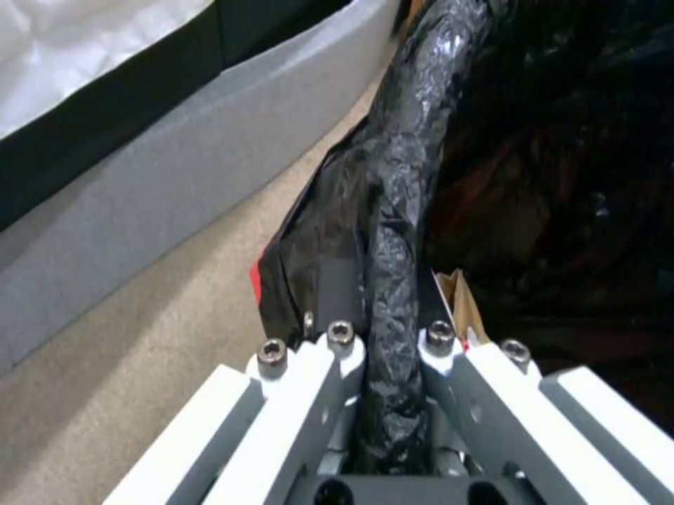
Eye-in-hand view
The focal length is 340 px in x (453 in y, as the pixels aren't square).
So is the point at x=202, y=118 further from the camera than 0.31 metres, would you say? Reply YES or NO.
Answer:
YES
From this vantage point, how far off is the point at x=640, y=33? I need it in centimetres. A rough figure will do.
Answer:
About 16 centimetres
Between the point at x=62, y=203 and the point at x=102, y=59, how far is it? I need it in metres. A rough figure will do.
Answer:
About 0.16 metres
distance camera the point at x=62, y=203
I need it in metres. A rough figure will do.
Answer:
About 0.39 metres
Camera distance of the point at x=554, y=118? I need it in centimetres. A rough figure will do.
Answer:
About 20 centimetres
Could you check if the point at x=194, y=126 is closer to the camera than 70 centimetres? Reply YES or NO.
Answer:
YES
